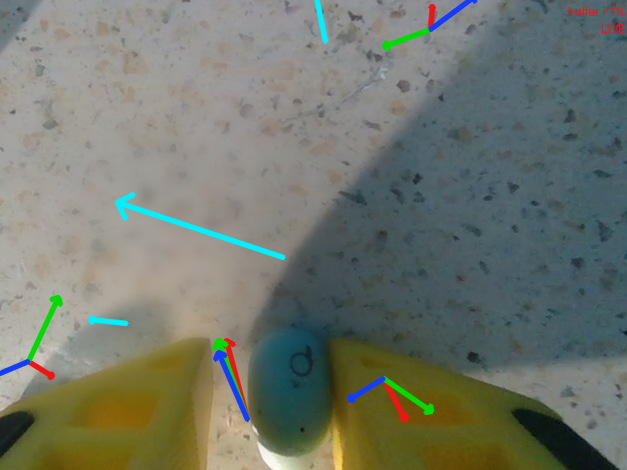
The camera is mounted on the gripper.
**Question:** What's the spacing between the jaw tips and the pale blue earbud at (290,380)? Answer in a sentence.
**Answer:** The distance from the fingertips to the pale blue earbud at (290,380) is 1.0cm.

